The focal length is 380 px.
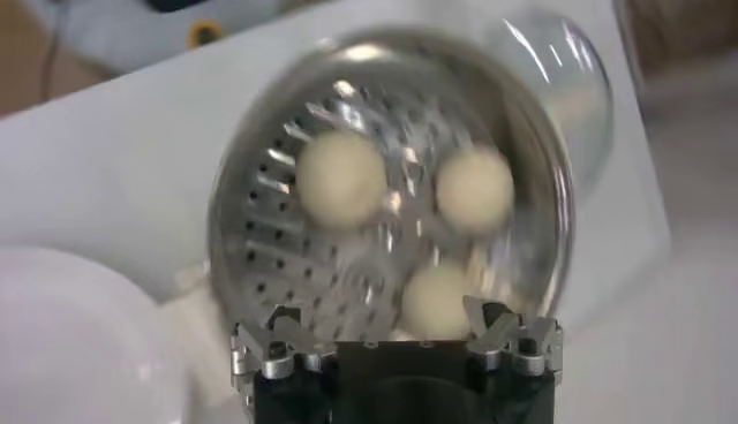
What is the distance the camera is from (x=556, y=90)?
589 millimetres

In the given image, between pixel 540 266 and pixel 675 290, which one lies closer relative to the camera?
pixel 540 266

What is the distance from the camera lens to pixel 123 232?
39.8cm

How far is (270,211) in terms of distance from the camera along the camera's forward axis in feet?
1.009

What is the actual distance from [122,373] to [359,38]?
40.8 centimetres

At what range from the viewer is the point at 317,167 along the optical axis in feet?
0.941

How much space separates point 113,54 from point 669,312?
1.165 metres

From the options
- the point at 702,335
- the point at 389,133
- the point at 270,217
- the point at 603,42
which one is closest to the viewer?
the point at 270,217

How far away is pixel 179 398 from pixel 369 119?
0.358 metres

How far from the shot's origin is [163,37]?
826mm

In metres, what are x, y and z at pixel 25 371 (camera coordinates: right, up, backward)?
(-0.342, -0.151, -0.372)

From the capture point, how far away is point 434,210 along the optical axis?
0.359m

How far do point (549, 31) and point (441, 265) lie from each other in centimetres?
45.4

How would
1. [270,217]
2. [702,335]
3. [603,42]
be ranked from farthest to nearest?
[603,42], [702,335], [270,217]

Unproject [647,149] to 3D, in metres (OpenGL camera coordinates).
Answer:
(0.496, 0.126, -0.677)

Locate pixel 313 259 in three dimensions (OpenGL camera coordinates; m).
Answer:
(-0.050, -0.035, -0.323)

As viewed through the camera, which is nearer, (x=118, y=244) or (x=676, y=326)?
(x=118, y=244)

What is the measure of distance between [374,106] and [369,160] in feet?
0.219

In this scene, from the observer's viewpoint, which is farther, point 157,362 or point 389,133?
point 157,362

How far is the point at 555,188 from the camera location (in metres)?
0.333

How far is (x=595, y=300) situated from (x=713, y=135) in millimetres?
767

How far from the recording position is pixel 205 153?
421 millimetres

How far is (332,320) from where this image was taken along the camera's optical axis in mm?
331
